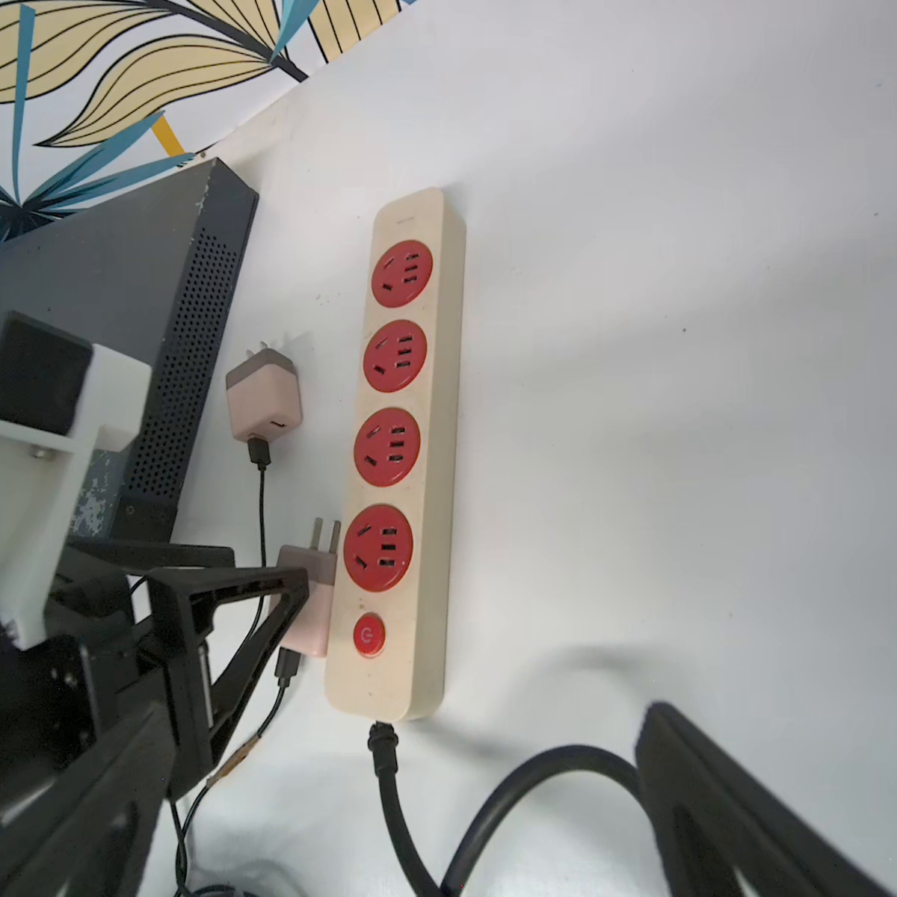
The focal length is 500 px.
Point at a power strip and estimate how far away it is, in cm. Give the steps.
Location: (390, 590)
Edge pixels: (382, 720), (409, 196)
Span in the image = √((409 - 382)² + (720 - 196)²) = 525 px
True span ≈ 24.7 cm
Distance = focal length × true span / span in the image = 500 × 24.7 / 525 = 23.5 cm
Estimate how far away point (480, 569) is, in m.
0.234
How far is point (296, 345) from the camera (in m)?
0.342
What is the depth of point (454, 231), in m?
0.280
